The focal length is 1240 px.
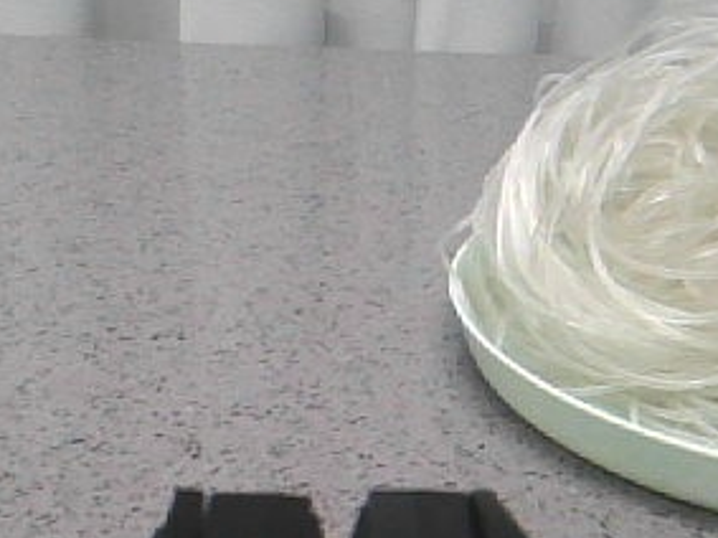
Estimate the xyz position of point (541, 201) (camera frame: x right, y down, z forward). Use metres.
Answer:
(0.046, -0.017, 0.314)

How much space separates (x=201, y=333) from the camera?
355 millimetres

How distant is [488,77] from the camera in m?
0.644

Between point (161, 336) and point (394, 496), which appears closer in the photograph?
point (394, 496)

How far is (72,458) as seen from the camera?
29.2 centimetres

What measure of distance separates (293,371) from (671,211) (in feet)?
0.355

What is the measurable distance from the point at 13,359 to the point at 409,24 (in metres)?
0.423

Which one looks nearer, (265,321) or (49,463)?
(49,463)

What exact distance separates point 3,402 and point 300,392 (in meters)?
0.076

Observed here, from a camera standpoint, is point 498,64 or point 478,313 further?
point 498,64

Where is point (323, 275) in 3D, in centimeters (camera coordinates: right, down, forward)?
(-1.1, 0.2, 39.6)

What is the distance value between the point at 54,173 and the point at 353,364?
193 millimetres

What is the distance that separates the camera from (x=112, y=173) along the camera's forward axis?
1.582 feet

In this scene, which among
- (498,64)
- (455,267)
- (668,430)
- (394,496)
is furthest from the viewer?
(498,64)

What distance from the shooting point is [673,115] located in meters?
0.297

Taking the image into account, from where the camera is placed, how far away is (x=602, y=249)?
300mm

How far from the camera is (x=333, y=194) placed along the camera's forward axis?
1.545 ft

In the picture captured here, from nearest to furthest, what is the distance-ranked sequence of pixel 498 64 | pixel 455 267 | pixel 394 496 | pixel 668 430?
pixel 394 496 → pixel 668 430 → pixel 455 267 → pixel 498 64

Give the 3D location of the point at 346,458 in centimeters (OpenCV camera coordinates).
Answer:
(-0.3, 4.5, 29.5)

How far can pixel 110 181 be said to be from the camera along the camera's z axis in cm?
47.6

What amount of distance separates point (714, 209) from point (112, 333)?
0.552ft

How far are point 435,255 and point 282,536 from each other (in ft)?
1.018

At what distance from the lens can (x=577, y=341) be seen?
0.300 m
